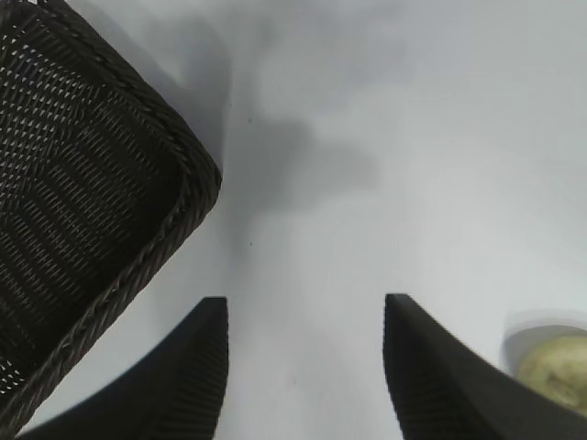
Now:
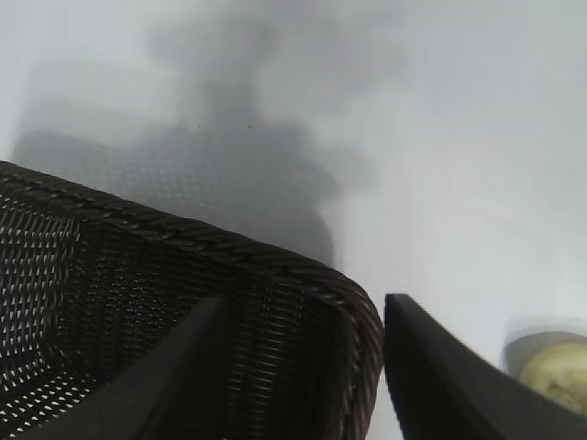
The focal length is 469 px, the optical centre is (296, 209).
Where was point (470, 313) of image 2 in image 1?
[471, 306]
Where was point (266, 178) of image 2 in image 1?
[266, 172]
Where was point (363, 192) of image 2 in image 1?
[363, 186]
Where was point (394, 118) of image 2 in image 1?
[394, 112]
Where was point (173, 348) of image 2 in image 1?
on the gripper
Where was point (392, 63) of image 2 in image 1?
[391, 57]
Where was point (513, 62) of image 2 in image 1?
[513, 55]
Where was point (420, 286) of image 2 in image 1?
[421, 279]
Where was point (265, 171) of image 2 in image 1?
[265, 166]
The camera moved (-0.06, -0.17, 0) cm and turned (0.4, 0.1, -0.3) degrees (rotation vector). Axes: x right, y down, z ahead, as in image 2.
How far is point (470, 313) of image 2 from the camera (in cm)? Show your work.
Match in image 1: (471, 306)
Lens distortion: small
Corrected for the turn = (471, 306) rotated by (-0.4, -0.1, 0.3) degrees = (470, 310)
Parallax in y = 310 - 313 = -3 px, too small to triangulate
Estimated depth ≈ 29.8 cm
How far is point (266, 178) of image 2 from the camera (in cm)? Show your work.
Match in image 1: (266, 172)
Lens distortion: small
Corrected for the turn = (266, 172) rotated by (-0.4, -0.1, 0.3) degrees = (265, 175)
Parallax in y = 175 - 178 = -3 px, too small to triangulate
Estimated depth ≈ 34.1 cm
